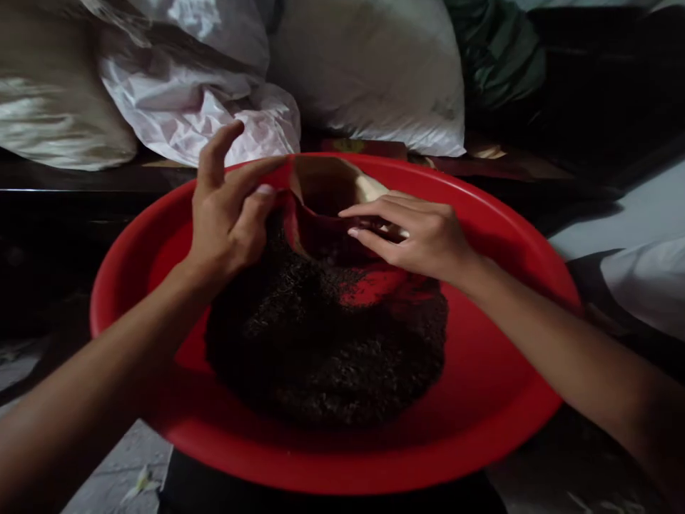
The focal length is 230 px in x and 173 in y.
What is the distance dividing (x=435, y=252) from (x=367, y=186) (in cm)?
13.5

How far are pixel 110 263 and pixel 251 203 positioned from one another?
0.25 m

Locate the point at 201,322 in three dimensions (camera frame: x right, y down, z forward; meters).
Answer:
(-0.235, 0.145, 0.369)

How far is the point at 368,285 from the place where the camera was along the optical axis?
514mm

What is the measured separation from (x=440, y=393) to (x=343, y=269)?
333 mm

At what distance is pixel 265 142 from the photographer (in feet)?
1.66

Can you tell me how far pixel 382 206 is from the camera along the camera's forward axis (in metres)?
0.19

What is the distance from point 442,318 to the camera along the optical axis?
475 millimetres

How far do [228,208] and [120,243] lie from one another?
233 millimetres

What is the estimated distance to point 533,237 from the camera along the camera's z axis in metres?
0.38

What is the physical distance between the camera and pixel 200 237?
7.39 inches

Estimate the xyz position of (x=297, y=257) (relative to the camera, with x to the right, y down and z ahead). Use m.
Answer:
(-0.101, 0.002, 0.504)

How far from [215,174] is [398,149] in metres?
0.68

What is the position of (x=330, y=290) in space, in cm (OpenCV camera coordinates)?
(-2.5, 9.7, 49.1)

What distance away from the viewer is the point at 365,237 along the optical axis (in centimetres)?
22.5

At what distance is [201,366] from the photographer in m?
0.28

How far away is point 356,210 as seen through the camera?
20.5cm
